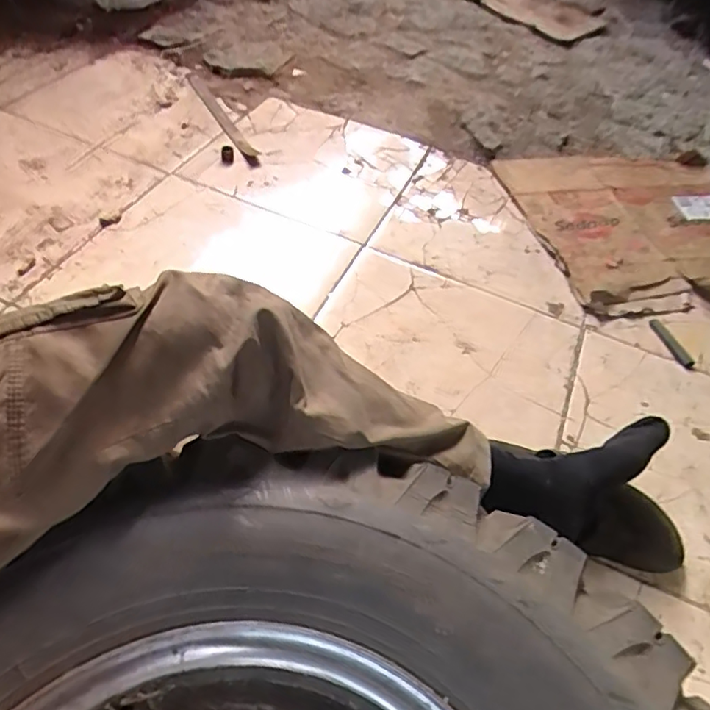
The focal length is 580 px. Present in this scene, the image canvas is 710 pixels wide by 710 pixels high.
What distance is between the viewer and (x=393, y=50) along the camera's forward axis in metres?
1.346

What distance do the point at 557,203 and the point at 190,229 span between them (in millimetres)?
649

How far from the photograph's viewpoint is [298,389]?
1.640ft

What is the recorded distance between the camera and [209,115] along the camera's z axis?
1.134 m

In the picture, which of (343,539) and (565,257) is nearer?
(343,539)

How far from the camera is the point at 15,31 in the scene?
3.762 feet

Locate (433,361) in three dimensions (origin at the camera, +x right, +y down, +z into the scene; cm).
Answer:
(11.5, 0.9, 84.7)

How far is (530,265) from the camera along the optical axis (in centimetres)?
98.3

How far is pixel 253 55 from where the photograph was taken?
4.235 ft

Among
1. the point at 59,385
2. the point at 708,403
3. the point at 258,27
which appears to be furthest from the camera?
the point at 258,27

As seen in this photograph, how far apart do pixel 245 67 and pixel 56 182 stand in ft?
1.706

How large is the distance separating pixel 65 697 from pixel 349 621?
203mm

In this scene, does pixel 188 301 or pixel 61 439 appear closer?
pixel 61 439

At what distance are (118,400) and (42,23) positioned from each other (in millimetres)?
1099

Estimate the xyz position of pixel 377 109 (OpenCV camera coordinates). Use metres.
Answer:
(0.047, -0.519, 1.219)

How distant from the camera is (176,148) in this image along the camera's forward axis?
1.060m

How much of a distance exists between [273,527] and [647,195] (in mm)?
911

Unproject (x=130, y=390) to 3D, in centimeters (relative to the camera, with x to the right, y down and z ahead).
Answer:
(-17.4, 2.8, 44.8)

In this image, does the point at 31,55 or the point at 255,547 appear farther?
the point at 31,55

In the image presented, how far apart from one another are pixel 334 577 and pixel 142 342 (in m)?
0.236

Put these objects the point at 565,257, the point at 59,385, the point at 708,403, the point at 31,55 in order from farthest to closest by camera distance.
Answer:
the point at 31,55, the point at 565,257, the point at 708,403, the point at 59,385

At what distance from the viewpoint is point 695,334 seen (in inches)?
34.75

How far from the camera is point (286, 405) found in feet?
1.617
